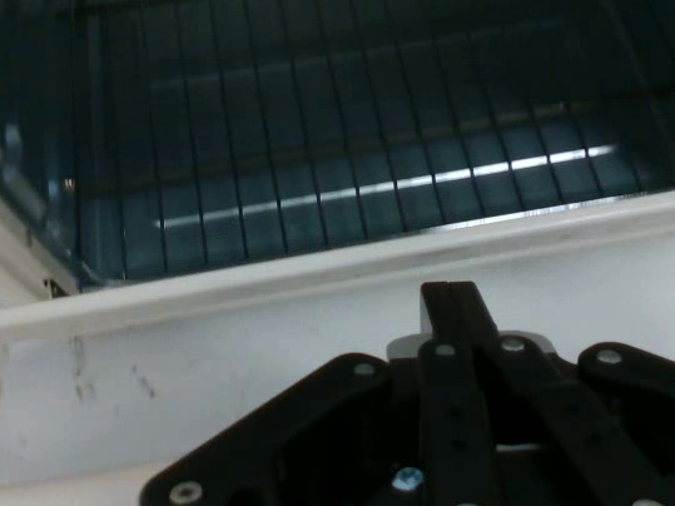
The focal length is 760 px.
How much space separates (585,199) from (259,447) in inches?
14.35

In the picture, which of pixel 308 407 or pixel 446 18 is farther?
pixel 446 18

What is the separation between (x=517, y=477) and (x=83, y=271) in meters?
0.362

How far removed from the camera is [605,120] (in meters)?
0.465

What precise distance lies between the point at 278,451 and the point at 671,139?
410 millimetres

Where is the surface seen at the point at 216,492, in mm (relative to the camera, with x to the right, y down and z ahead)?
(-17, 34, 109)

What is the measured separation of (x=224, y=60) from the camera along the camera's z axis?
500mm

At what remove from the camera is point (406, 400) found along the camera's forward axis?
0.142 m

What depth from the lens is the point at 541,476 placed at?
0.114 m

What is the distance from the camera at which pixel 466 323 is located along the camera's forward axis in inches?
6.48

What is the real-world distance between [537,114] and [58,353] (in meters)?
0.310

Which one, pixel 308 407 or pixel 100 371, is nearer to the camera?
pixel 308 407

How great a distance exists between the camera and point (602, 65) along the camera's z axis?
482 millimetres

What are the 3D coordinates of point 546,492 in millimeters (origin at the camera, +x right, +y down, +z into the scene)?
(30, 35, 111)

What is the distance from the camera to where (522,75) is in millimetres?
482

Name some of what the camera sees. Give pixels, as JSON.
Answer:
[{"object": "wire rack", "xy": [343, 177]}]

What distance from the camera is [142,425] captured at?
0.369m
